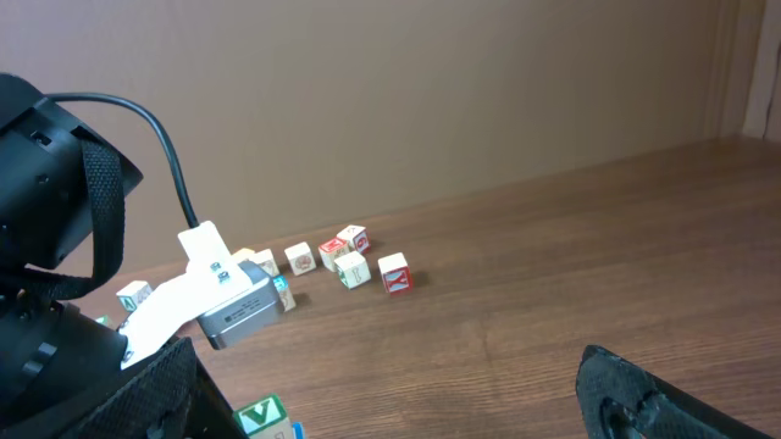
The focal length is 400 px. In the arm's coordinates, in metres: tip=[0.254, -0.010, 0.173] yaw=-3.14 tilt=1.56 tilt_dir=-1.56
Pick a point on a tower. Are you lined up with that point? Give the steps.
Tower: at (271, 421)
Where the gripper would land if it went straight down: below the picture
Offset right in the picture ≈ -0.102 m
Offset up in the picture ≈ 0.095 m
Picture right, in the arm's axes = (cos(yaw), sin(yaw)) = (cos(-3.14), sin(-3.14)) = (-1.000, -0.002)
Picture up, in the arm's axes = (-sin(yaw), cos(yaw)) = (0.002, -1.000)
Move = offset right * picture right + offset up * picture up = -0.102 * (-1.000, -0.002) + 0.095 * (0.002, -1.000) = (0.102, -0.095) m
Goal = tip + move = (0.254, -0.010) + (0.102, -0.095) = (0.356, -0.105) m
Length of the move = sqrt(0.102^2 + (-0.095)^2) = 0.139 m
Lined up (within 0.02 m)? 0.139 >= 0.02, so no
